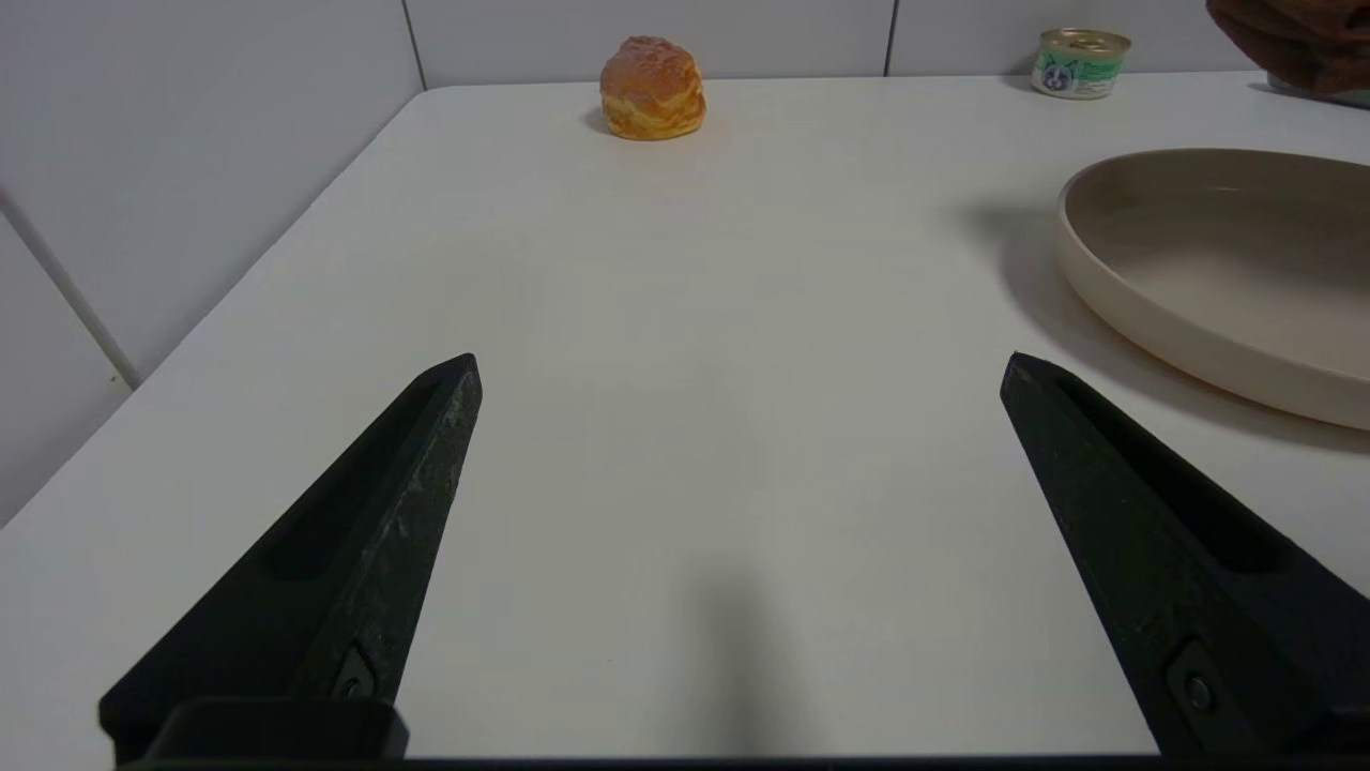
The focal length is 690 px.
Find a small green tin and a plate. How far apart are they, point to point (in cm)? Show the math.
Small green tin: pixel (1082, 62), depth ≈ 55.3 cm
Plate: pixel (1211, 280), depth ≈ 35.1 cm
Offset across the image ≈ 21.2 cm
Depth offset = 55.3 − 35.1 = 20.2 cm
Total distance = √(offset across the image² + depth offset²) = √(21.2² + 20.2²) = 29.3 cm
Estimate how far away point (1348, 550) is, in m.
0.235
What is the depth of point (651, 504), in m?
0.260
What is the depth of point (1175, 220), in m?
0.386
